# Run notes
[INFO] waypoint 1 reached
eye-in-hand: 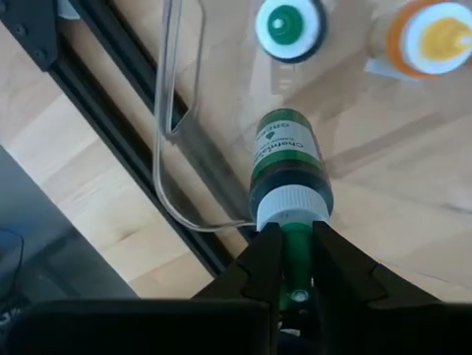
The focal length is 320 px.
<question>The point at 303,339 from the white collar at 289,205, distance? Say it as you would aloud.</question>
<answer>twenty-two centimetres</answer>
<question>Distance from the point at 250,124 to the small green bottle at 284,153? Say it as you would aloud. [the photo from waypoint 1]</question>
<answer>fourteen centimetres</answer>
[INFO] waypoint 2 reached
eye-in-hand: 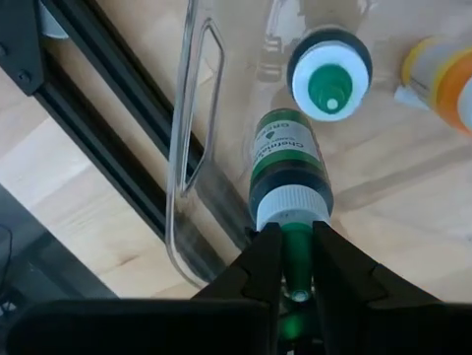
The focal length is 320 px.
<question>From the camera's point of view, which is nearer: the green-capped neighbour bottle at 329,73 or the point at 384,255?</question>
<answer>the green-capped neighbour bottle at 329,73</answer>
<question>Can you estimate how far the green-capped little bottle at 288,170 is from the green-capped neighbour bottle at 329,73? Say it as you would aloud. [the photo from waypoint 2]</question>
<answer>four centimetres</answer>
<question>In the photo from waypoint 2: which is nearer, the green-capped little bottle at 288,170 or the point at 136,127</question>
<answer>the green-capped little bottle at 288,170</answer>
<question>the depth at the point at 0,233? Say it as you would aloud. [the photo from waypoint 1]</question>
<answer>one hundred fifty-eight centimetres</answer>
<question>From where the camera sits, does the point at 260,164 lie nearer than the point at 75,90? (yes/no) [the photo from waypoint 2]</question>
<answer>yes</answer>
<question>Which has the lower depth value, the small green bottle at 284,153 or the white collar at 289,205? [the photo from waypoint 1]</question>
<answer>the white collar</answer>
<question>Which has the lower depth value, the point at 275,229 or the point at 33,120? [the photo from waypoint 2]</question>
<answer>the point at 275,229</answer>
